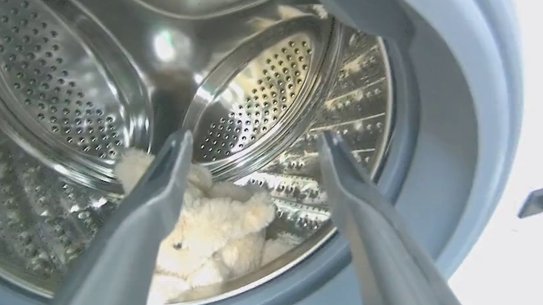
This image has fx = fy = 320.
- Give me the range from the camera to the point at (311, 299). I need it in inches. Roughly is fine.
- About 11 inches
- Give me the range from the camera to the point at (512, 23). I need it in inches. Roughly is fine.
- About 4 inches
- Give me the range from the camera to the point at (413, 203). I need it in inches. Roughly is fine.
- About 9 inches
